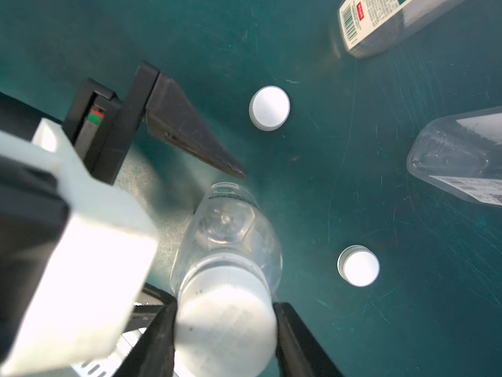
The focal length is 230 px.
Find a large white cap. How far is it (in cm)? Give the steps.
Position in the image: (225, 322)
Edge pixels: (175, 325), (276, 325)
Size in the image = 276 - 175 = 101 px
Physical size ~ 3.6 cm
Depth = focal length * physical size / size in the image = 230 * 3.6 / 101 = 8.2 cm
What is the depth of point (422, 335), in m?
0.269
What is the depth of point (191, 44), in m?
0.234
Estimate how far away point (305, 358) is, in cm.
6.6
